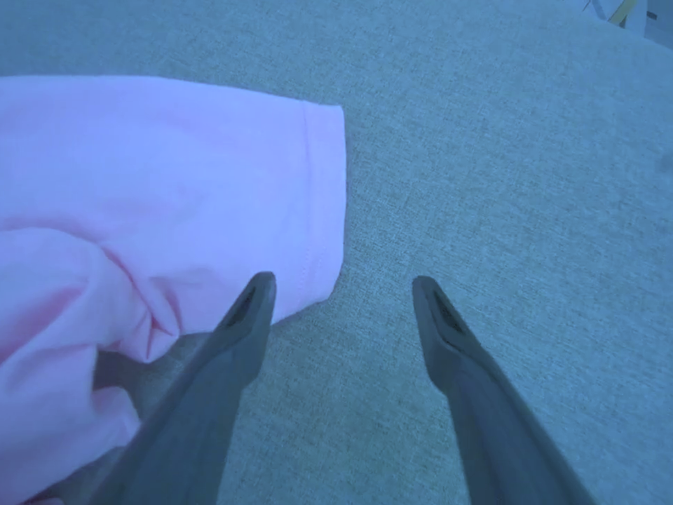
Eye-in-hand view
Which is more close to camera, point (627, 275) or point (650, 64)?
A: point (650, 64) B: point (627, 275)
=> B
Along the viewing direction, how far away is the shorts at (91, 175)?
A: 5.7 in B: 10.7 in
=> A
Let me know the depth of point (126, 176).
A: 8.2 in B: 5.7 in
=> B
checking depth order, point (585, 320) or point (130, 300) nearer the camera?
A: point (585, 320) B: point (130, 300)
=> B
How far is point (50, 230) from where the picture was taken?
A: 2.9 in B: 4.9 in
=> B
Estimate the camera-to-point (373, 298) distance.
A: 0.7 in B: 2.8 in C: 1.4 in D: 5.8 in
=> D
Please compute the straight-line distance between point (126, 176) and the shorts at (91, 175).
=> 0.6 in
